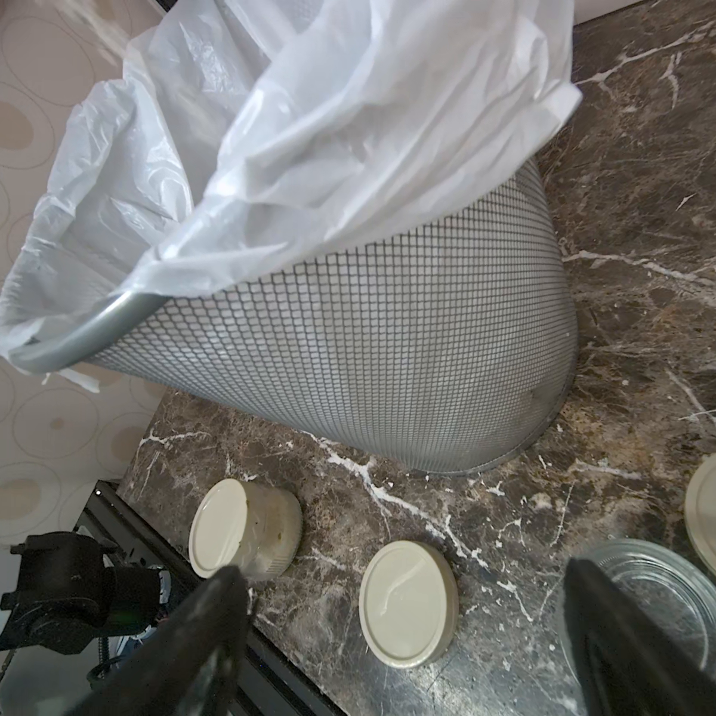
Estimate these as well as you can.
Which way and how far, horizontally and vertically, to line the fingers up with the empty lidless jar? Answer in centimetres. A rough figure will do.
15 cm to the right, 14 cm down.

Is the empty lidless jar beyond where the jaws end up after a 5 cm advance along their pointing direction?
Yes.

